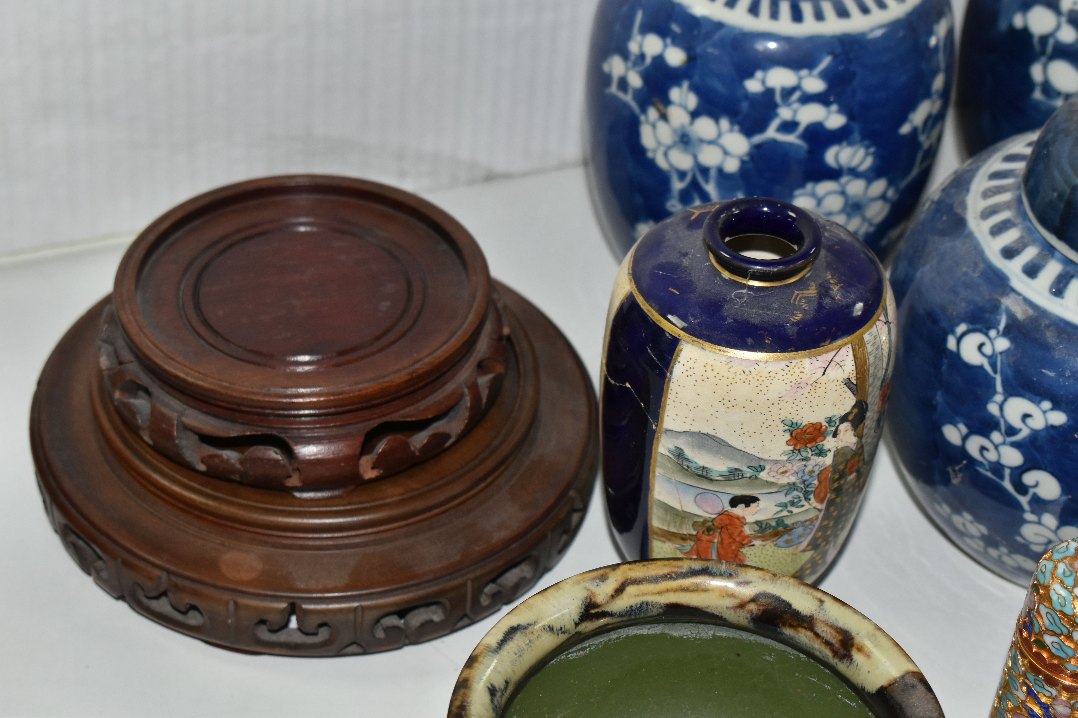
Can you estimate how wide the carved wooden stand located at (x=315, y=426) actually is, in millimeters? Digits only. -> 195
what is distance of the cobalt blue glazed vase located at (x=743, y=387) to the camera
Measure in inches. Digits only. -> 22.2
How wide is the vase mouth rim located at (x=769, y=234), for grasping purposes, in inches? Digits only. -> 1.5
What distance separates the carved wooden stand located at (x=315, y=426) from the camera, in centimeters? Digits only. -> 61.7
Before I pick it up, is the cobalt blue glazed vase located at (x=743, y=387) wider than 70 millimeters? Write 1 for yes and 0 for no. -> 1
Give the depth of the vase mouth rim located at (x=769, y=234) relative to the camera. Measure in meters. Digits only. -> 0.595
